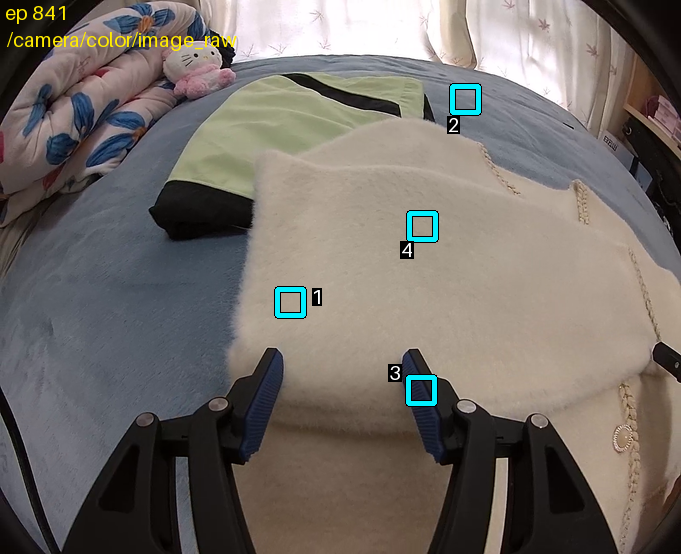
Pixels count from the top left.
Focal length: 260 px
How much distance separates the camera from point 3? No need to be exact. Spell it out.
nine centimetres

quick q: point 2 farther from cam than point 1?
yes

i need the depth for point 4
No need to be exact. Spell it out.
fifteen centimetres

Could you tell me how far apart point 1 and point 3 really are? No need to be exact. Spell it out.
eight centimetres

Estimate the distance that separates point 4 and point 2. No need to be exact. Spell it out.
forty-five centimetres

